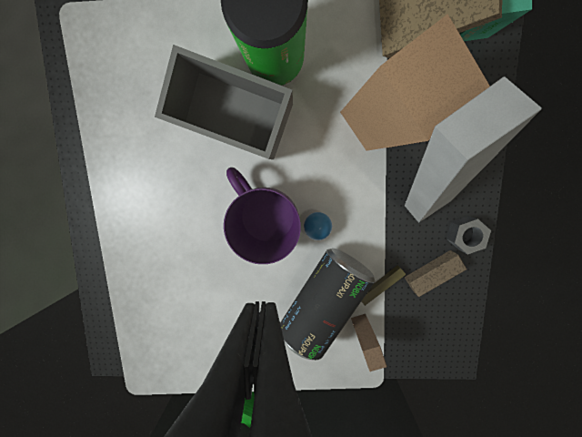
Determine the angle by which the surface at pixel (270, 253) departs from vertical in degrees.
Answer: 5°
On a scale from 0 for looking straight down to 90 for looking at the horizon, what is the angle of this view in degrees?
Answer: 11°
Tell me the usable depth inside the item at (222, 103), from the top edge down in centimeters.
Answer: 6.3 cm
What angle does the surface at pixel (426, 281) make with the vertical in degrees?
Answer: 90°
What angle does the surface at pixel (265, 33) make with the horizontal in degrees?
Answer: 0°
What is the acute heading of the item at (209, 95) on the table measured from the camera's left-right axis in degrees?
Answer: 20°
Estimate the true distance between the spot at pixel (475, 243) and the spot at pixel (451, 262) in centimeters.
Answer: 3.8 cm
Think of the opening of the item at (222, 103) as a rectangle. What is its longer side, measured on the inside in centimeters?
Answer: 10.7 cm
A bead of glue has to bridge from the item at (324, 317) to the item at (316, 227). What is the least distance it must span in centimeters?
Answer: 1.3 cm
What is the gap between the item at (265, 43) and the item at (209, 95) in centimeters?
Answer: 0.9 cm
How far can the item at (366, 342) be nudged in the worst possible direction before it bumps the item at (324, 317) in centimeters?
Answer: 2.0 cm
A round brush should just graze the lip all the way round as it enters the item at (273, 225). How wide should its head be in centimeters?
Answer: 7.9 cm
